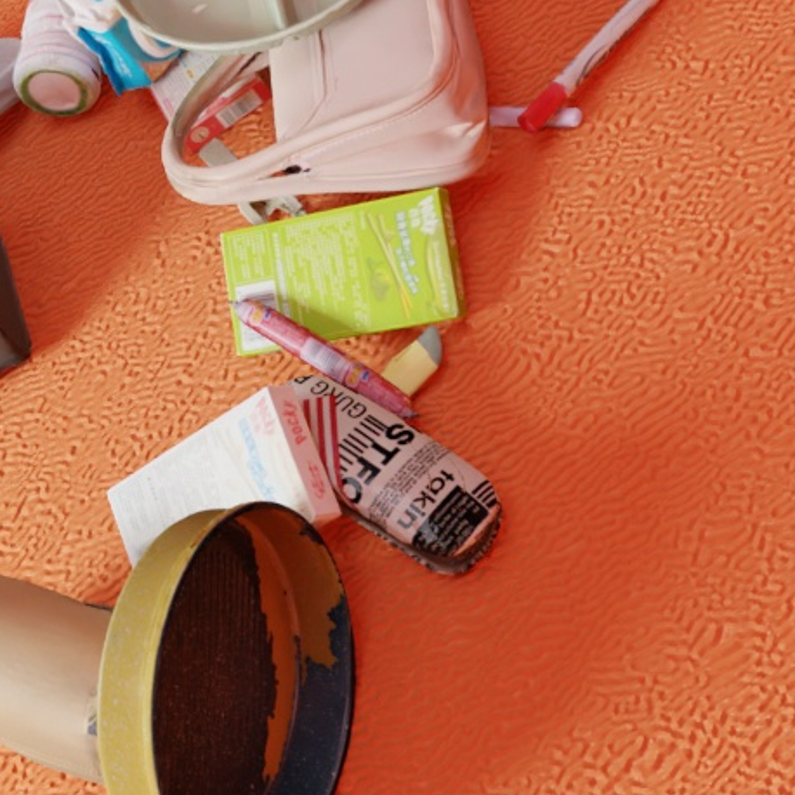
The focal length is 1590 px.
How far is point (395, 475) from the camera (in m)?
0.924
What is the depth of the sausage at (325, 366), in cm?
100.7
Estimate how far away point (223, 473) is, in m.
0.947
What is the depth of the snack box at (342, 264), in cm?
103.8
